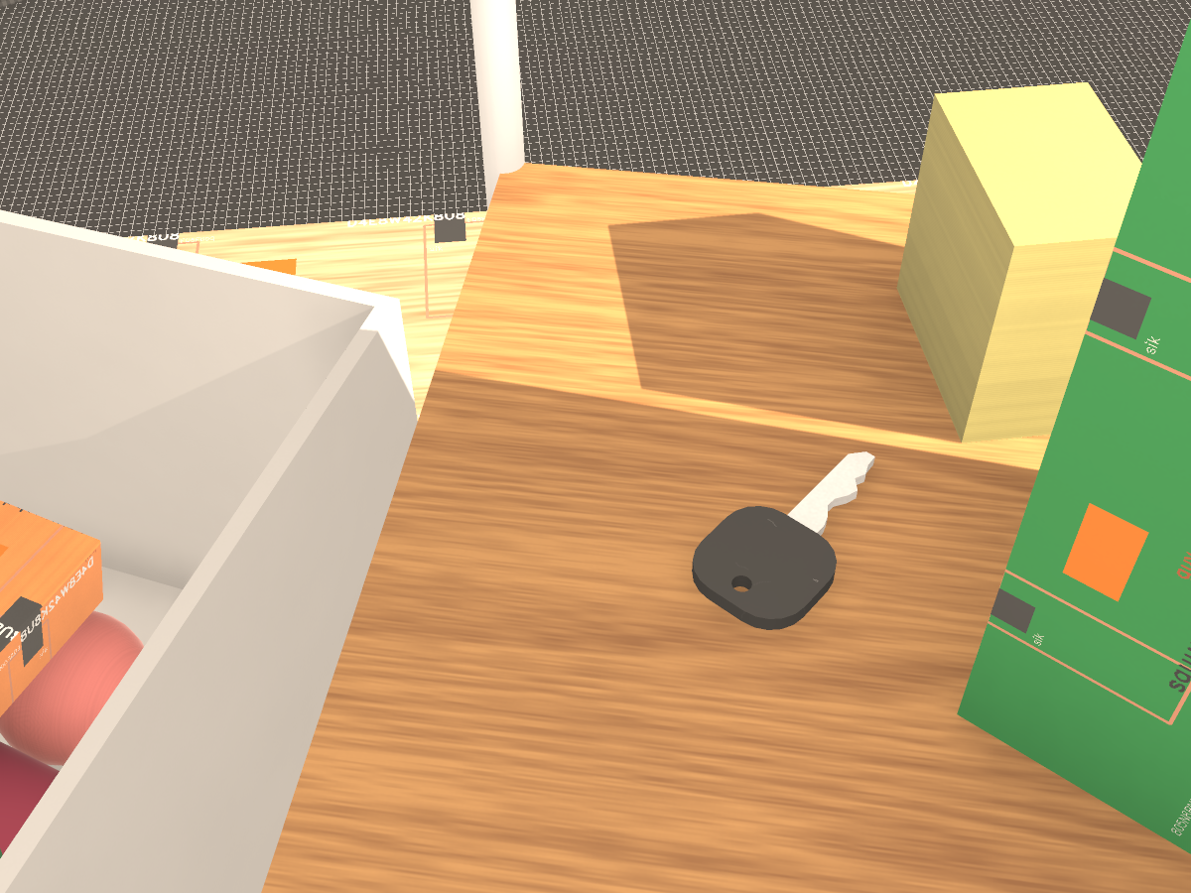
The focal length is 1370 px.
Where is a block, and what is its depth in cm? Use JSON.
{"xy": [1011, 248], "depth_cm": 25.9}
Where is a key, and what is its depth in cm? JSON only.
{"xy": [776, 553], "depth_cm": 27.2}
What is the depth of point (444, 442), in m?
0.299
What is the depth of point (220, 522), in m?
0.611
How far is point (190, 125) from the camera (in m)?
2.245
